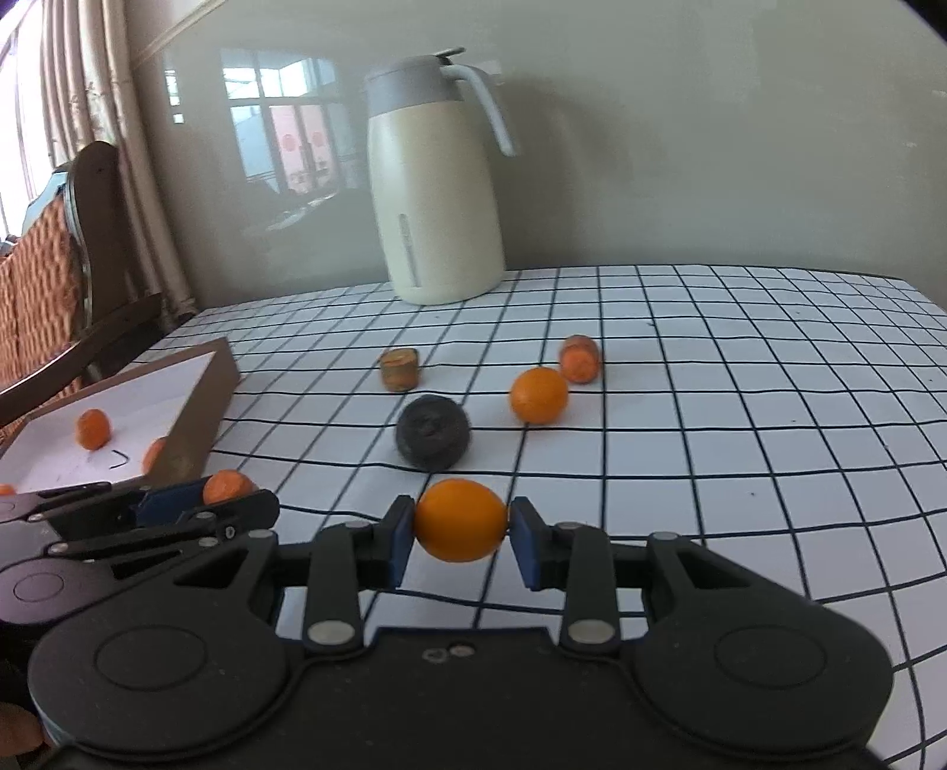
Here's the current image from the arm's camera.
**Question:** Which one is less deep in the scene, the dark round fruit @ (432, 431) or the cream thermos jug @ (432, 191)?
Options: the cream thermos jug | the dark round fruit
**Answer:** the dark round fruit

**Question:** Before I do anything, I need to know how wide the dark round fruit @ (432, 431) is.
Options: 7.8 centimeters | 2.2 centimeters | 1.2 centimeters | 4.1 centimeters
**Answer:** 4.1 centimeters

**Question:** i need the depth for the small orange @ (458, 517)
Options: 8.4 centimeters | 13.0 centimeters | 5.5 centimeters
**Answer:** 13.0 centimeters

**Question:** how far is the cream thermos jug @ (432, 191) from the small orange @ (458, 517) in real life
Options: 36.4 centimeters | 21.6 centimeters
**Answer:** 36.4 centimeters

